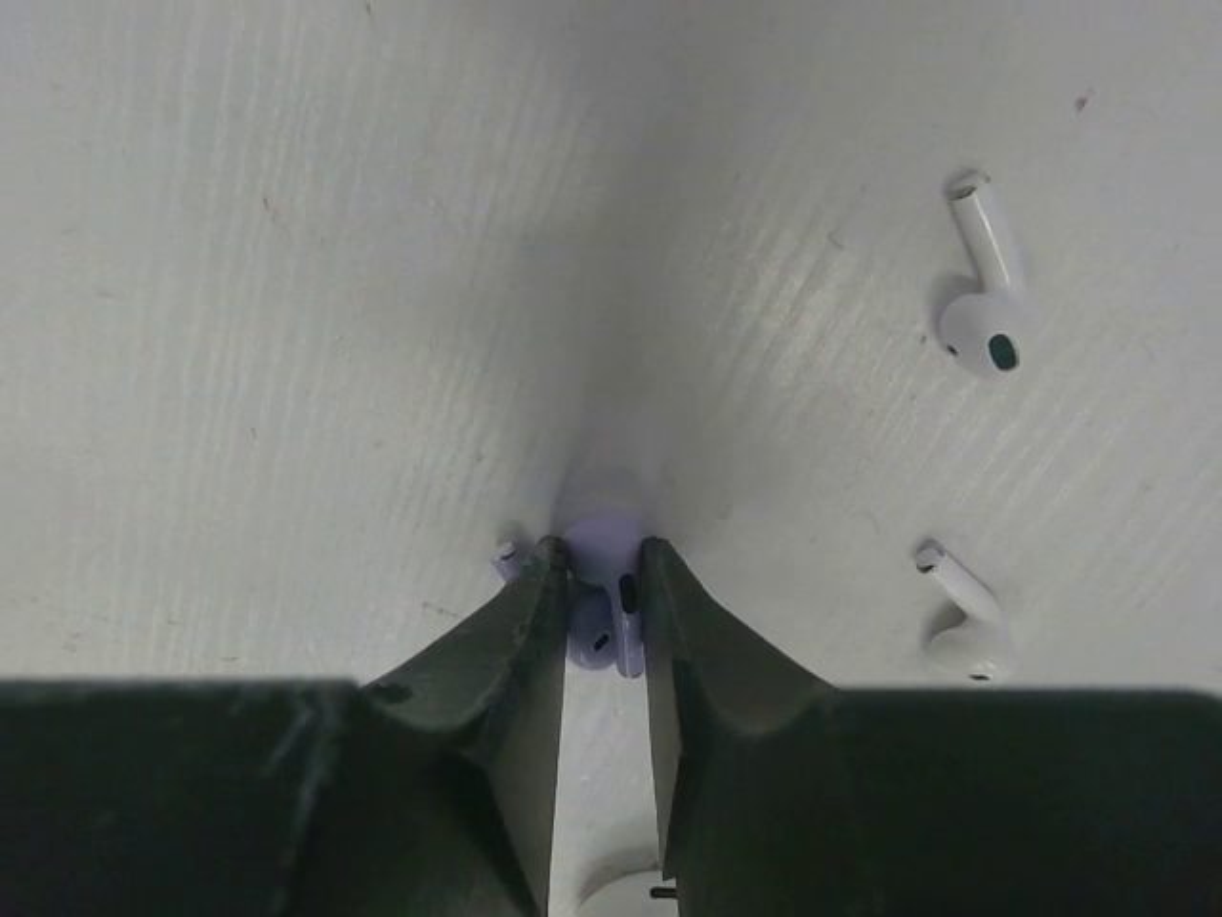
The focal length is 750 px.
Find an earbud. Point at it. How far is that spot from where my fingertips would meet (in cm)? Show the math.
Where the fingertips would meet: at (606, 552), depth ≈ 14.9 cm
Earbud: at (982, 325), depth ≈ 12.0 cm
Ahead = object depth − fingertip depth = 12.0 − 14.9 = -2.9 cm
Right of the fingertips ≈ 6.1 cm
Down from the fingertips ≈ -4.0 cm
Total distance = √(ahead² + right² + down²) = √((-2.9)² + 6.1² + (-4.0)²) = 7.8 cm
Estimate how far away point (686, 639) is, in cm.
9.2
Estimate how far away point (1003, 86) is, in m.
0.114
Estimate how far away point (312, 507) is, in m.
0.149
